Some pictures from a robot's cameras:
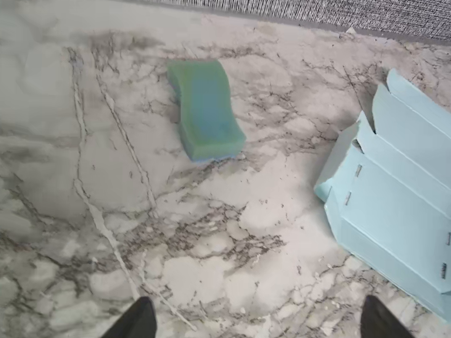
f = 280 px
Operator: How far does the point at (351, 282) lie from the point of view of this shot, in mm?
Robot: Approx. 301 millimeters
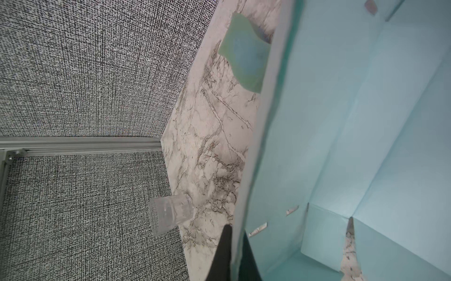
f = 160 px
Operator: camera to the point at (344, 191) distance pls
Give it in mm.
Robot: Approx. 140 millimeters
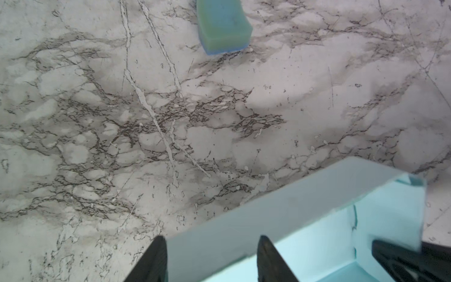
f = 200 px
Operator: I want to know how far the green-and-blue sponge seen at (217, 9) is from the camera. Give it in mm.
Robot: Approx. 246 millimeters
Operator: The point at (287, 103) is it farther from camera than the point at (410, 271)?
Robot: Yes
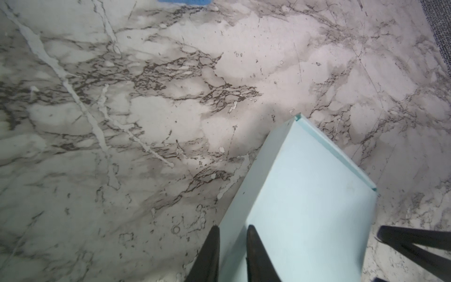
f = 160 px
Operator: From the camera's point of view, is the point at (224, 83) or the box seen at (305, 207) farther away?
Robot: The point at (224, 83)
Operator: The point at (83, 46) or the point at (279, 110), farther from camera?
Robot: The point at (279, 110)
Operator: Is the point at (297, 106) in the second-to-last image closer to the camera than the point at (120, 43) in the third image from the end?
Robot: Yes
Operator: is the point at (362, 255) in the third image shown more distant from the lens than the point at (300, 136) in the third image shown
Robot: No
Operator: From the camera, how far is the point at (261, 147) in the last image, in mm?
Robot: Approx. 158 millimeters
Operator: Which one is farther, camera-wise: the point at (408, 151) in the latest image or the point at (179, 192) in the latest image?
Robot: The point at (408, 151) in the latest image
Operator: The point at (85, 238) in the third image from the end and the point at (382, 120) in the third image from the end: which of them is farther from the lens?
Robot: The point at (85, 238) in the third image from the end
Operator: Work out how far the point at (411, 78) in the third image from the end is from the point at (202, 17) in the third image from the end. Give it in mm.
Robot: Approx. 391 millimeters
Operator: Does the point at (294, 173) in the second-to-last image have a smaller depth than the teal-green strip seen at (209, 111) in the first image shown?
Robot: Yes
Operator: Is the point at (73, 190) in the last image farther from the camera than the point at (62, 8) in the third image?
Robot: No
